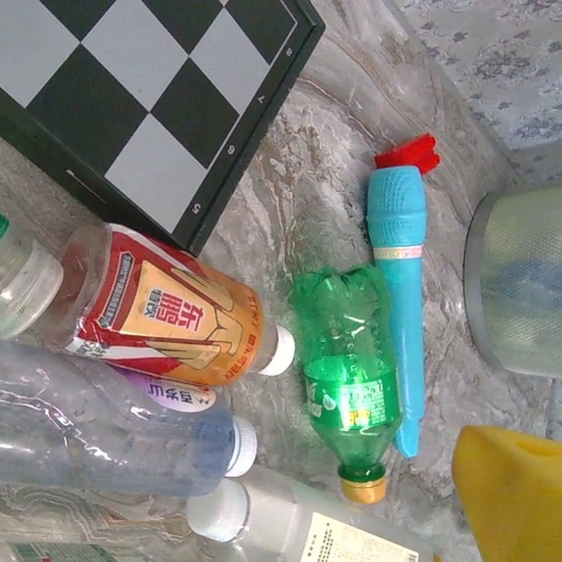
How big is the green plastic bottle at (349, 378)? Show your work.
Actual size ≈ 15.7 cm
Endpoints: (337, 271), (363, 502)
Size in the image = √((363 - 337)² + (502 - 271)²) = 232 px
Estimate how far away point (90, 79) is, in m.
0.19
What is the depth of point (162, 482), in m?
0.20
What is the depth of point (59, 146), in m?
0.19
